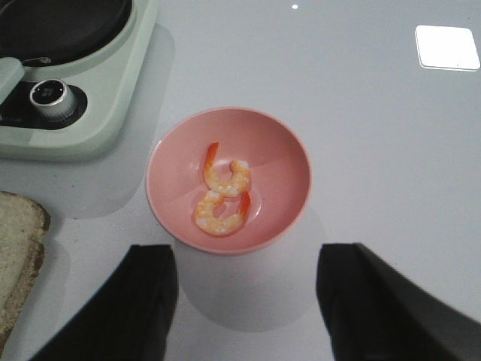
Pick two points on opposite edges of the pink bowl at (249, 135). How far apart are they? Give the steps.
True span ≈ 13.3 cm
Edges: (146, 180), (310, 180)
Apparent span = 310 − 146 = 164 px
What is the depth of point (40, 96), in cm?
31.8
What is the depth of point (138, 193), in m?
0.361
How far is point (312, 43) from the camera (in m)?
0.460
